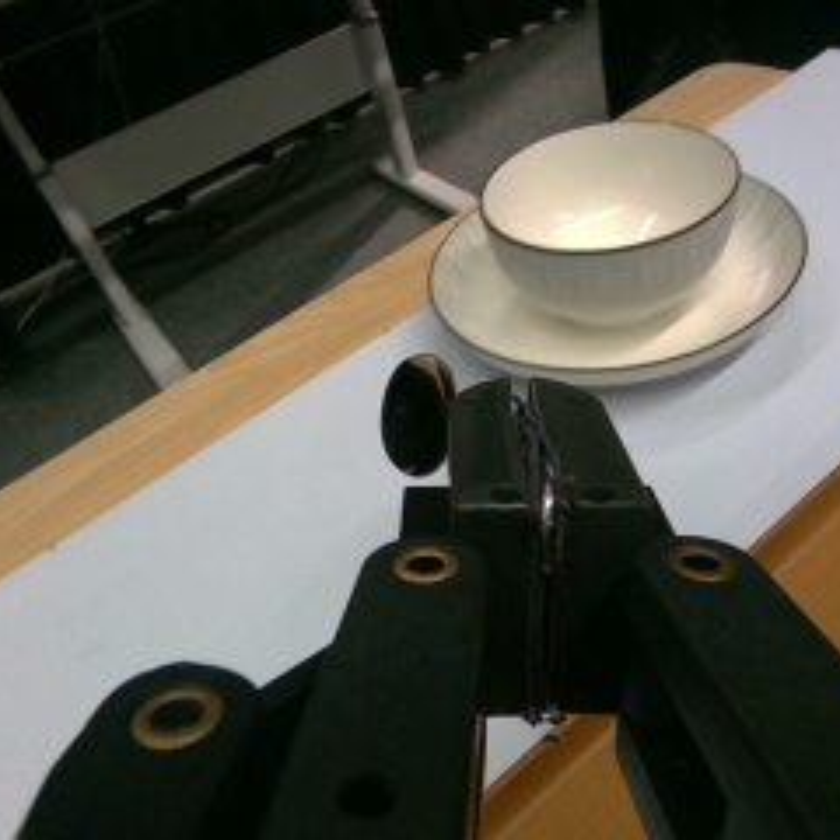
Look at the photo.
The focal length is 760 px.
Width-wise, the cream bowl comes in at 11 centimeters.
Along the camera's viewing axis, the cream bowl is 39 centimeters out.
